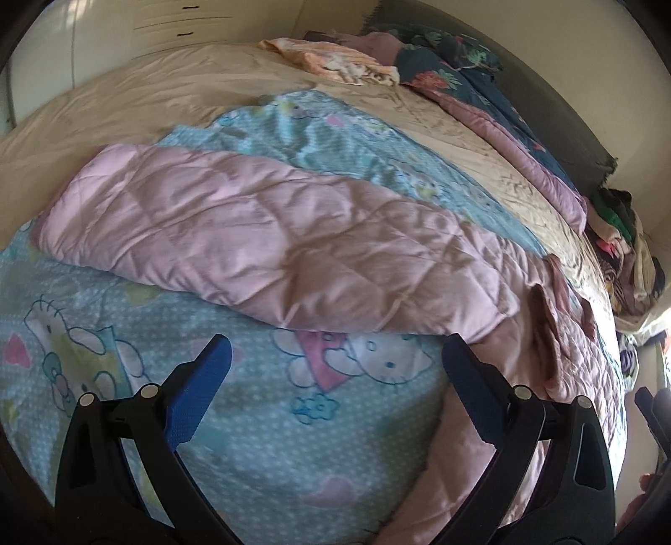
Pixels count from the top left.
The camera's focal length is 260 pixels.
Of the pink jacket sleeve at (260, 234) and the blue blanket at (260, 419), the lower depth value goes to the blue blanket.
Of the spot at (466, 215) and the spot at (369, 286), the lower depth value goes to the spot at (369, 286).
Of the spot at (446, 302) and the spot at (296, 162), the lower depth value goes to the spot at (446, 302).
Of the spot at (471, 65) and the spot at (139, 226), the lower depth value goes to the spot at (139, 226).
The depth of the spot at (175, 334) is 0.139 meters.
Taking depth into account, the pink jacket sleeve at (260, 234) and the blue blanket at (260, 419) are 0.122 meters apart.
